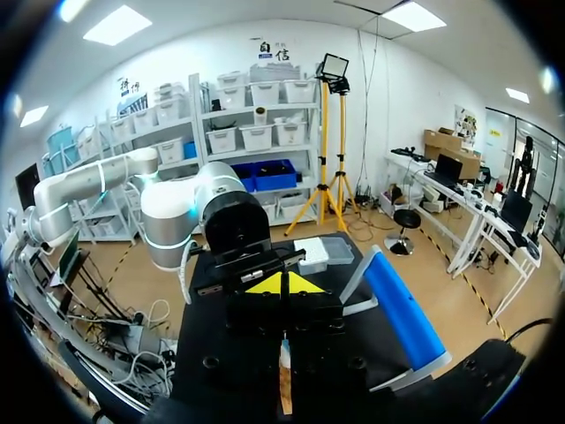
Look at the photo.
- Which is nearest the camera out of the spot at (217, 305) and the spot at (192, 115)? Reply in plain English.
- Of the spot at (192, 115) and the spot at (217, 305), the one nearer the lens is the spot at (217, 305).
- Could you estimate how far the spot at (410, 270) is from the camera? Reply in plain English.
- From where the picture was taken, the spot at (410, 270) is about 4.8 feet away.
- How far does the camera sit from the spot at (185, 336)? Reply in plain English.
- The spot at (185, 336) is at a depth of 1.3 feet.
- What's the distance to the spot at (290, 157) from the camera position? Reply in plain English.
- The estimated depth of the spot at (290, 157) from the camera is 7.7 feet.
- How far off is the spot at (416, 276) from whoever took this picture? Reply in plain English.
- The z-distance from the camera to the spot at (416, 276) is 4.5 feet.
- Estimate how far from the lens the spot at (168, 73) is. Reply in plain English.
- From the viewpoint of this photo, the spot at (168, 73) is 5.0 feet away.
